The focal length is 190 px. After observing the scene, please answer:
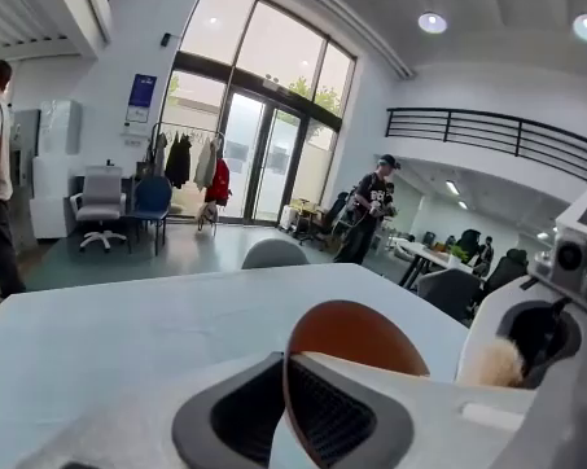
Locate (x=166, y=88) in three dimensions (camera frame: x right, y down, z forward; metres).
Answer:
(-1.800, -2.179, 2.213)

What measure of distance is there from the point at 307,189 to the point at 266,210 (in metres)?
1.092

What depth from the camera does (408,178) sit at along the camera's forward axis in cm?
503.1

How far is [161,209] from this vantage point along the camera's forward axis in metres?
2.063

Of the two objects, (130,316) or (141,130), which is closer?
(130,316)

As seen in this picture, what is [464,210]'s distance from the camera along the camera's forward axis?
189.85 inches

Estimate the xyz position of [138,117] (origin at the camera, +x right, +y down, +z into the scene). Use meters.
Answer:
(-2.071, -1.657, 2.040)

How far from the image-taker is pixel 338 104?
4164 millimetres

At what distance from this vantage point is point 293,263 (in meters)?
0.724

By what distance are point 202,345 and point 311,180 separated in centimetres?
439.2

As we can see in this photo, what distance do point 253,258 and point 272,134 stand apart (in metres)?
3.617

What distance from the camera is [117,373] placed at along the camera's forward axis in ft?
0.561

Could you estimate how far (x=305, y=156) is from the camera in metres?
4.122

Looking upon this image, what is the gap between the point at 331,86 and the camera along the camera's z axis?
12.802 feet

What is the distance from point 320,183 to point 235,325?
4512mm

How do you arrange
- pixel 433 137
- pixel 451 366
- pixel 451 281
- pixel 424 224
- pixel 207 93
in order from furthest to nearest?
pixel 424 224 → pixel 433 137 → pixel 207 93 → pixel 451 281 → pixel 451 366

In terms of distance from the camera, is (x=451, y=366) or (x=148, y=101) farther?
(x=148, y=101)

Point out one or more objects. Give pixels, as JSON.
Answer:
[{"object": "bowl", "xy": [358, 334]}]
